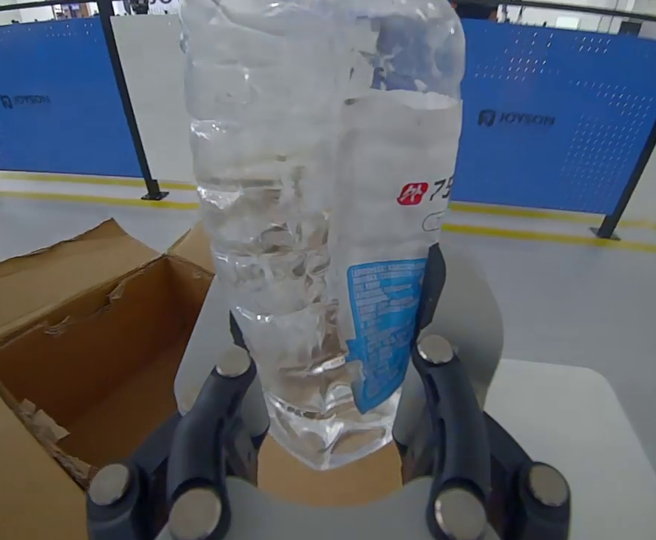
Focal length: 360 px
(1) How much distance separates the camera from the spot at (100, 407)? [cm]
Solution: 47.7 cm.
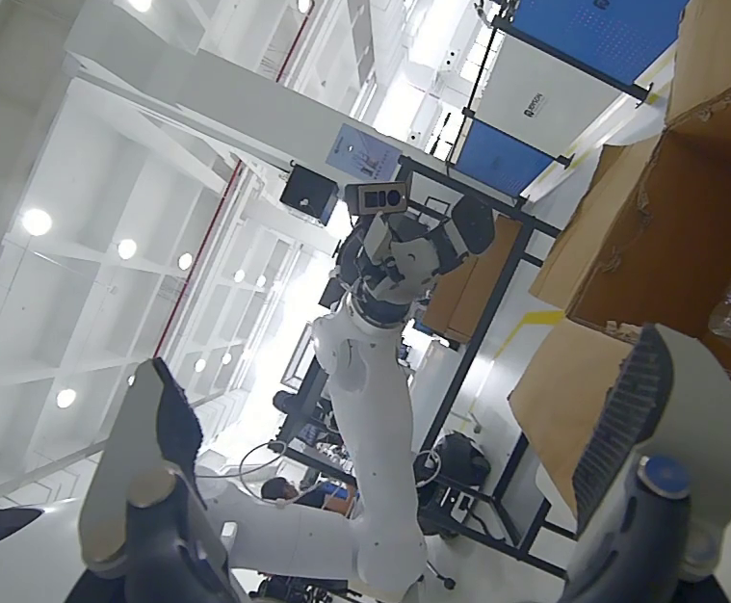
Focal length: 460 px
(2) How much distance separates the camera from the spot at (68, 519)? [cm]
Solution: 37.5 cm.
